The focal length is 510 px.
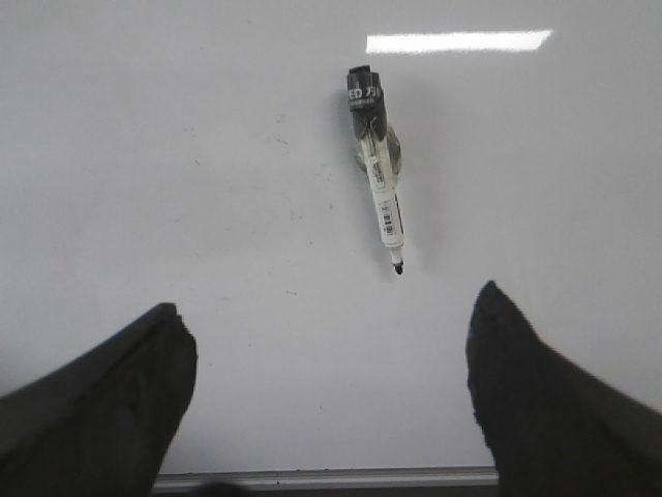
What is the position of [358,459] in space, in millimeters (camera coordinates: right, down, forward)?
(21, 185, 404)

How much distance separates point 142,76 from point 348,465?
0.324m

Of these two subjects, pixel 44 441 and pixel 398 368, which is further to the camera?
pixel 398 368

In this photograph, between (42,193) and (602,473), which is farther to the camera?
(42,193)

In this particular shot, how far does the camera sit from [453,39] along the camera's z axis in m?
0.312

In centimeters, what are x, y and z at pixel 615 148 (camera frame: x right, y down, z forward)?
(18.5, -5.0, 33.3)

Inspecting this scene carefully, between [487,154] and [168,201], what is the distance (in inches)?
8.42

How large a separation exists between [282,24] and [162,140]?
105 mm

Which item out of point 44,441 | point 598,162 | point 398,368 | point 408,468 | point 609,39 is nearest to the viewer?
point 44,441

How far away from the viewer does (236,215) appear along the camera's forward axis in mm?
344

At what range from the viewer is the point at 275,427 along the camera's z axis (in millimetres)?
395

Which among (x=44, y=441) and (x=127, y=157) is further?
(x=127, y=157)

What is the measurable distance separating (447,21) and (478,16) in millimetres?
19

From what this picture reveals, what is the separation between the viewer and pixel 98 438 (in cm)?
7.8

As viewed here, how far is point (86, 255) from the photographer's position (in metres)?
0.350

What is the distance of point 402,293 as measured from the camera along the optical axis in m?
0.362

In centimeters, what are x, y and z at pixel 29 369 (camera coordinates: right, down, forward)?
(-22.3, 10.6, 37.7)

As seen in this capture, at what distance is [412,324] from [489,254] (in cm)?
7.5

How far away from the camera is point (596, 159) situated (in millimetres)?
335

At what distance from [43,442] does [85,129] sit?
0.979ft

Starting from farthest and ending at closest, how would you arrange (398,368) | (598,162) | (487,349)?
(398,368)
(598,162)
(487,349)

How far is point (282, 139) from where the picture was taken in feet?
1.080

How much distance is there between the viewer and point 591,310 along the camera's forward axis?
366 millimetres
